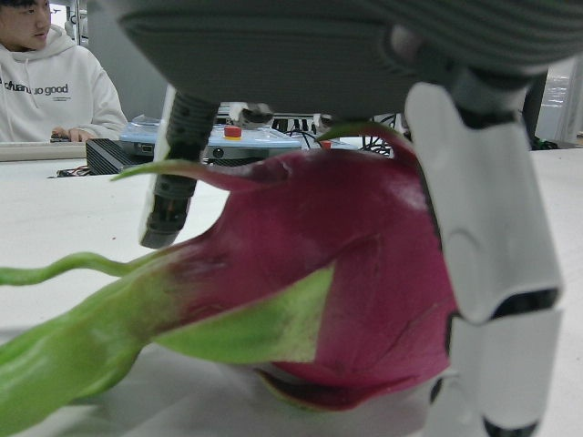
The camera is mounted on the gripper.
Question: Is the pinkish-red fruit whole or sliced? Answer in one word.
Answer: Whole

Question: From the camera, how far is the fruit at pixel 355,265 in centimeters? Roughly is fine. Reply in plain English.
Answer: The estimated depth of the fruit at pixel 355,265 from the camera is 13 centimeters.

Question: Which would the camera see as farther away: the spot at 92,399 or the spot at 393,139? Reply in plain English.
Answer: Given the spot at 92,399 and the spot at 393,139, the farther one from the lens is the spot at 92,399.

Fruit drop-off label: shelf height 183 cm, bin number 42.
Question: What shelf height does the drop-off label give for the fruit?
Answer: The label gives a shelf height of 183 cm.

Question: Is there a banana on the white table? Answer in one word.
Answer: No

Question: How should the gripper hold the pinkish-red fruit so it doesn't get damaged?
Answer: Close the fingers gently around its thick middle and avoid squeezing hard, since it can bruise.

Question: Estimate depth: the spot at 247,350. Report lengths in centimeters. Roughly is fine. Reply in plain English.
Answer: Judging by eye, the spot at 247,350 is 13 centimeters from the camera.

